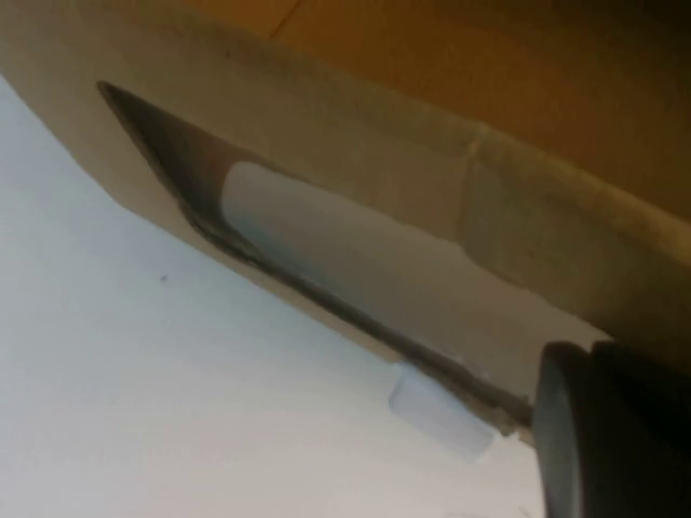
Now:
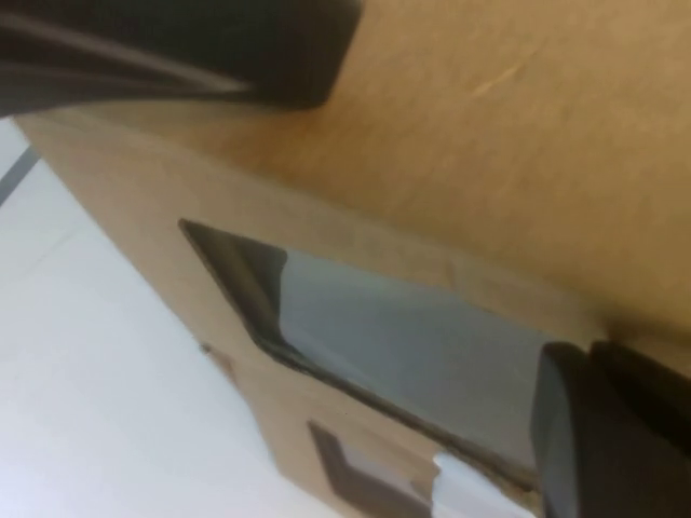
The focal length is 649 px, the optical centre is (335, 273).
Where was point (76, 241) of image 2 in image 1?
out of view
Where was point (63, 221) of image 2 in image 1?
out of view
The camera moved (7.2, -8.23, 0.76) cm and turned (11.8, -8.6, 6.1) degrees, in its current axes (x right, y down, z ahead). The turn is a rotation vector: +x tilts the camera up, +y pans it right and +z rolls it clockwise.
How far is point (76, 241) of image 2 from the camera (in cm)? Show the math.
Match in image 1: out of view, so can't triangulate
Depth: about 60.6 cm
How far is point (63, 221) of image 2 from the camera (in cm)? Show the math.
Match in image 1: out of view, so can't triangulate
Depth: about 62.6 cm
